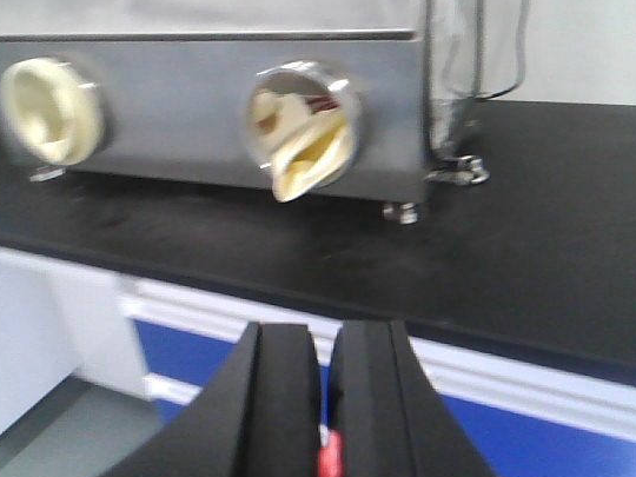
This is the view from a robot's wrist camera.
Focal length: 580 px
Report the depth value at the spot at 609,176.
Around 0.795 metres

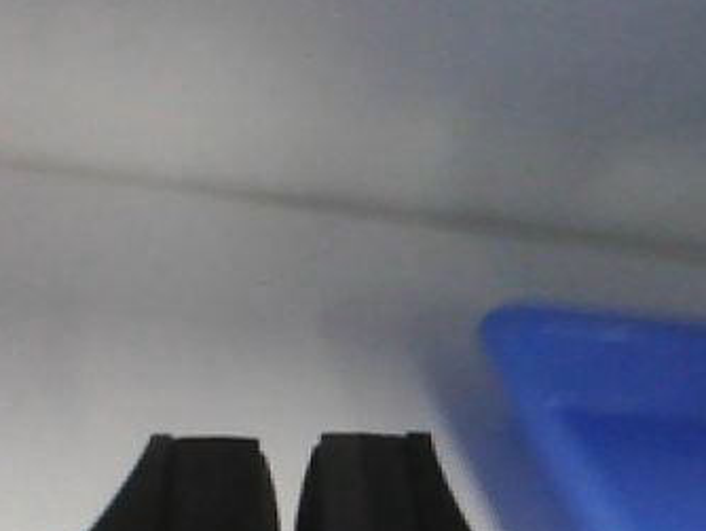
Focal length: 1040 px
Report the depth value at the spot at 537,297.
Around 0.500 metres

